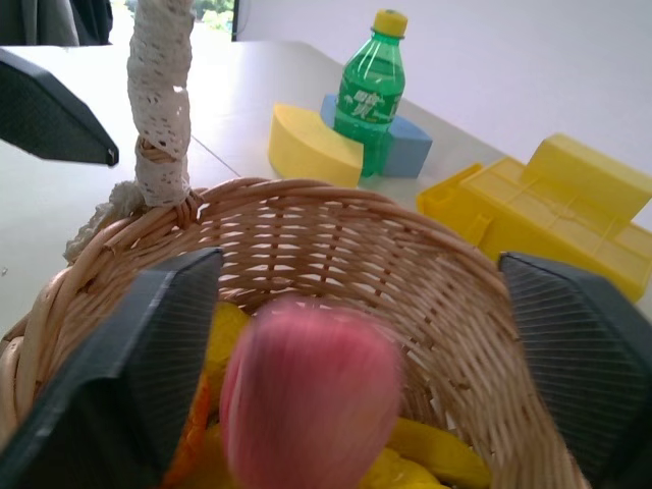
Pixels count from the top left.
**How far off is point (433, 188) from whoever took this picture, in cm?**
Point (433, 188) sits about 32.7 cm away.

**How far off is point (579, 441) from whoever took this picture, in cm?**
Point (579, 441) sits about 7.0 cm away.

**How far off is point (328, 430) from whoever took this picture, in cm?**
Point (328, 430) sits about 11.6 cm away.

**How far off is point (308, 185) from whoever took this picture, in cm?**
Point (308, 185) sits about 19.9 cm away.

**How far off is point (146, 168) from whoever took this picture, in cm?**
Point (146, 168) sits about 15.5 cm away.

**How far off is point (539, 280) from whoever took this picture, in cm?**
Point (539, 280) sits about 8.4 cm away.

